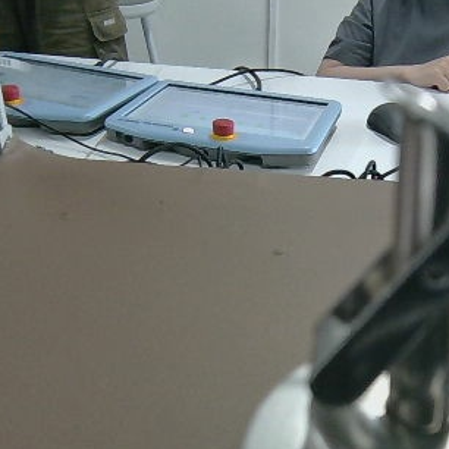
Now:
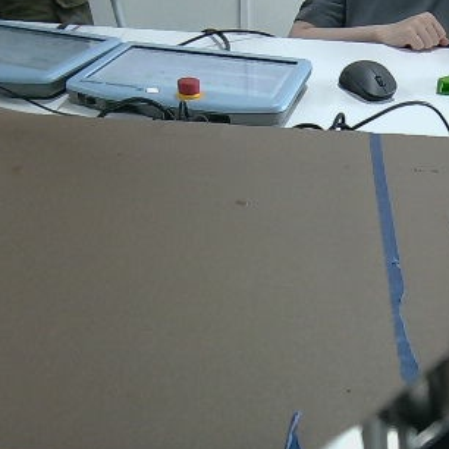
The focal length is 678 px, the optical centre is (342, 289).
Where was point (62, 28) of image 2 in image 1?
[100, 65]
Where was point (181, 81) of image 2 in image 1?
[216, 122]
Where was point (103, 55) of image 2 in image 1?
[140, 93]
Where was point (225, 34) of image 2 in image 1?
[257, 73]
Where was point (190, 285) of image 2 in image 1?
[230, 337]
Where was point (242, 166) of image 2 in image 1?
[279, 215]
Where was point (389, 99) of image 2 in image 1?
hidden
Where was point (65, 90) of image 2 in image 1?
[103, 127]
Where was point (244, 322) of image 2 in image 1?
[283, 376]
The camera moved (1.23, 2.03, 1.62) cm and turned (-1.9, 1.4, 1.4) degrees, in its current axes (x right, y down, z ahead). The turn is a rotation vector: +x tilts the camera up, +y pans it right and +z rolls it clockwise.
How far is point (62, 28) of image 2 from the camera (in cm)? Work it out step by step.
In image 1: (100, 65)
Lens distortion: small
Corrected for the turn = (100, 65) rotated by (1.9, -1.4, -1.4) degrees = (72, 44)
Parallax in y = 44 − 28 = 16 px
Pixels from centre = 44 − 289 = -245 px
Depth = (focal length × move down − pixels from centre × move ahead) ÷ parallax = (678 × 2.03 − (-245) × 1.62) ÷ 16 = (1376.34 − (-396.9)) ÷ 16 = 1773.24 ÷ 16 = 110.8 cm
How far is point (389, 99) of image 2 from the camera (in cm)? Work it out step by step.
In image 1: hidden, so can't triangulate
Estimated depth ≈ 101.4 cm
